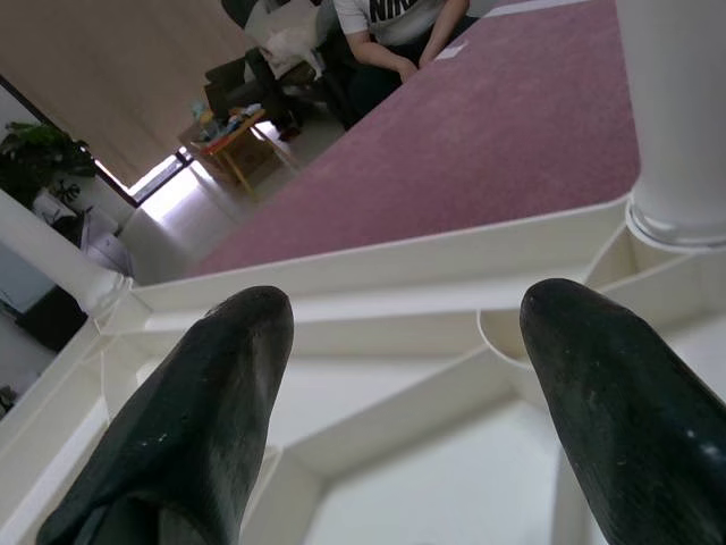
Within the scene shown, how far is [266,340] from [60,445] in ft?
1.227

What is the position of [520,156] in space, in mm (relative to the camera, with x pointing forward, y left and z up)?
(339, -109, 82)

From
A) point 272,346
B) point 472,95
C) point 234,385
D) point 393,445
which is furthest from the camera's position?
point 472,95

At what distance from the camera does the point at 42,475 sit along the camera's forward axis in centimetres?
34.0

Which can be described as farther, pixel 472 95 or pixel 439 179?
pixel 472 95

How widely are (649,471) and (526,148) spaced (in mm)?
315

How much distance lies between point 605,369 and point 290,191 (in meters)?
0.486

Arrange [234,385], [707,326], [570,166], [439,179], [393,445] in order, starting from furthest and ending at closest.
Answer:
[439,179], [570,166], [393,445], [707,326], [234,385]

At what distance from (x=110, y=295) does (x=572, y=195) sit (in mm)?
384

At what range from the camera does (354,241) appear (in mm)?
364

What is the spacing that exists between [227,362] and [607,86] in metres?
0.373

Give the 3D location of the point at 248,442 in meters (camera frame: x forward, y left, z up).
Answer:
(0.072, 0.019, -0.027)

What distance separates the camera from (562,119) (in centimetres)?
34.4

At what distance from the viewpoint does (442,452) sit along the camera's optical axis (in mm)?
176

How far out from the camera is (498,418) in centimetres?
17.2

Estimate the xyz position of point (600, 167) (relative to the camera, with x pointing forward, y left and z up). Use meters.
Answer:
(0.282, -0.140, 0.061)

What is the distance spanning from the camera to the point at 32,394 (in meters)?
0.370

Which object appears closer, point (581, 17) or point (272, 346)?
point (272, 346)

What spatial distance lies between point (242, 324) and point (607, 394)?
58 mm

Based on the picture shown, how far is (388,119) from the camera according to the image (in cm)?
54.1

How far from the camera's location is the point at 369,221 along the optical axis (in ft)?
1.240

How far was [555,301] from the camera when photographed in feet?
0.294
